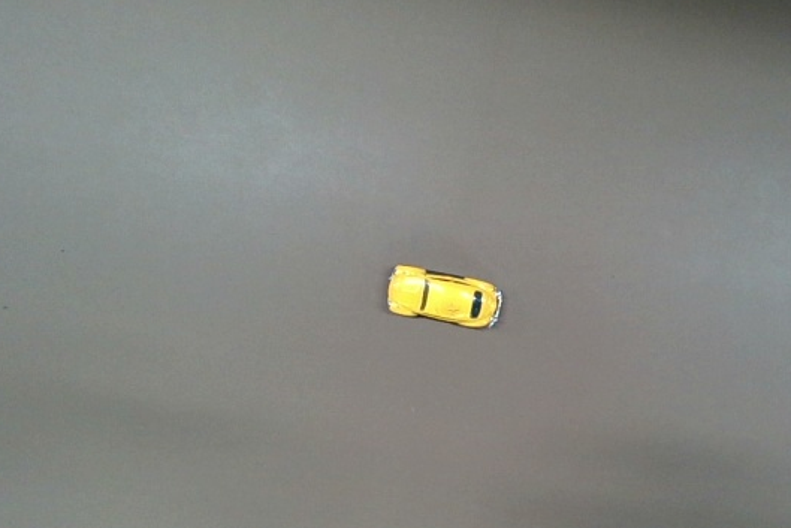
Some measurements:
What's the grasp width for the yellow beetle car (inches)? 2
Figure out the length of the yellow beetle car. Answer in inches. 4
